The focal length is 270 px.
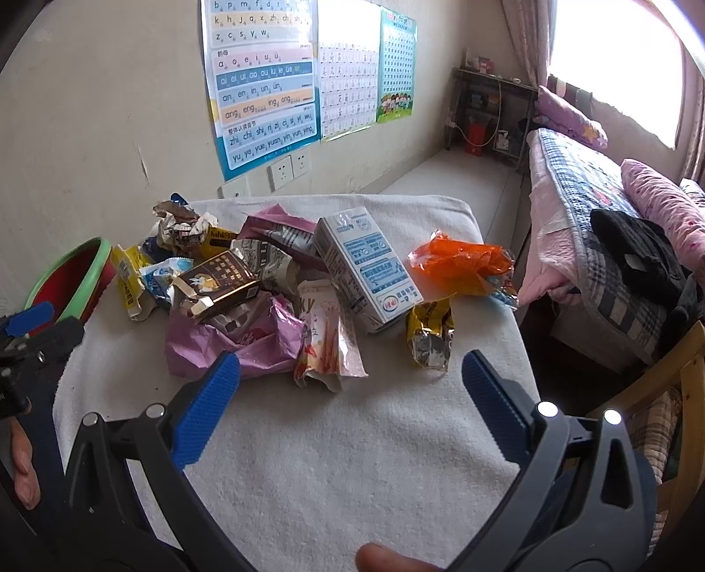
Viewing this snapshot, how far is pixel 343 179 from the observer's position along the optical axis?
3.536 feet

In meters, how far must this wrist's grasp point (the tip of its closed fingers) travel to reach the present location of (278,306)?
0.094

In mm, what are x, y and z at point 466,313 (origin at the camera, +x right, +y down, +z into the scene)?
(122, 39, 266)

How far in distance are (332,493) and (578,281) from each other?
1.193ft

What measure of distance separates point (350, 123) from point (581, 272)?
0.958 meters

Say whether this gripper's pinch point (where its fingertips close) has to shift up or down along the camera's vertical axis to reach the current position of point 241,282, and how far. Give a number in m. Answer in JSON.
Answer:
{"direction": "up", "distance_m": 0.031}

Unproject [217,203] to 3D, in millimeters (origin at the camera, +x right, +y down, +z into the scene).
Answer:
(-237, -128, 427)

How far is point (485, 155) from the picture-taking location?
6.278 ft

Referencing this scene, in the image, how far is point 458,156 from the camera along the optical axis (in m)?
1.873

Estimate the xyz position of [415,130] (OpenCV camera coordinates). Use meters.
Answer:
(0.396, -0.890, 1.452)

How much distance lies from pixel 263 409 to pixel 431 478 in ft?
0.471

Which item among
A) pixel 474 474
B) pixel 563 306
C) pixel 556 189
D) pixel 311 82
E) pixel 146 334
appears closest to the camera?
pixel 474 474

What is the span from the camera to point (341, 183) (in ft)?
3.534

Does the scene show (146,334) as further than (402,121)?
No

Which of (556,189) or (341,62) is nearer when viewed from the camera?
(556,189)

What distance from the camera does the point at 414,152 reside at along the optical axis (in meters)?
1.576

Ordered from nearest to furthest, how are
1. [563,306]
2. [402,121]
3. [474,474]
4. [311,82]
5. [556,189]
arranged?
1. [474,474]
2. [563,306]
3. [556,189]
4. [311,82]
5. [402,121]

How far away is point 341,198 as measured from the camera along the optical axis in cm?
42.5

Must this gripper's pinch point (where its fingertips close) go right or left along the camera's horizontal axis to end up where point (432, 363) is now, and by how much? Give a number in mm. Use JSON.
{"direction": "right", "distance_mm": 66}

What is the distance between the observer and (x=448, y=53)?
1.365m

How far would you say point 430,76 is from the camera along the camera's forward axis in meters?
1.305

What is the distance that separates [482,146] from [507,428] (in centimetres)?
235.3

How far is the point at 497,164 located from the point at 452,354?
7.083ft

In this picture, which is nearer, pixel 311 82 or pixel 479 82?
pixel 311 82

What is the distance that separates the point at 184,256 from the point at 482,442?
0.386 meters

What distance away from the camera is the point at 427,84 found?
132.3cm

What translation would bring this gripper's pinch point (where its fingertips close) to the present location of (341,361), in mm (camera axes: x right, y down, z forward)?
(-8, 26, 64)
